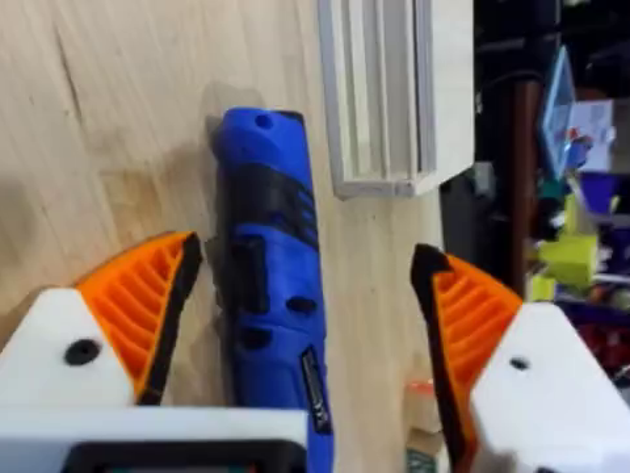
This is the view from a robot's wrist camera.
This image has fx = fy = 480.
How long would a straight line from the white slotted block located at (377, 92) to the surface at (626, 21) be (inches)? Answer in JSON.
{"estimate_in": 132.2}

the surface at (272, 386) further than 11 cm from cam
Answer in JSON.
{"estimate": true}

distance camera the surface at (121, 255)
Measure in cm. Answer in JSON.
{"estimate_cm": 17.5}

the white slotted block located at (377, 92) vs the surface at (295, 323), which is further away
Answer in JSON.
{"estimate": "white slotted block located at (377, 92)"}

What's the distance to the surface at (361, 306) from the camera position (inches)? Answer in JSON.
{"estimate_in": 13.5}

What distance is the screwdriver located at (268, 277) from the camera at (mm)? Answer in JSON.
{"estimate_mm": 209}

